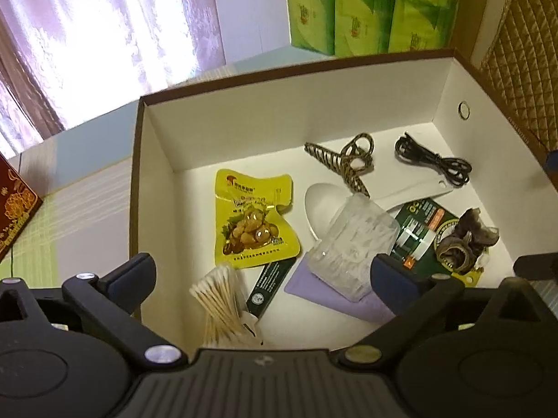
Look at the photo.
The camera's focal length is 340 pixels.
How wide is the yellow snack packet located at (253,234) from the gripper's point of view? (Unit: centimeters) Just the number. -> 6.9
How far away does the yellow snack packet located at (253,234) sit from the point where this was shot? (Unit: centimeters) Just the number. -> 32.2
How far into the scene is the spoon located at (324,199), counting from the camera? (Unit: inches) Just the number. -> 13.0
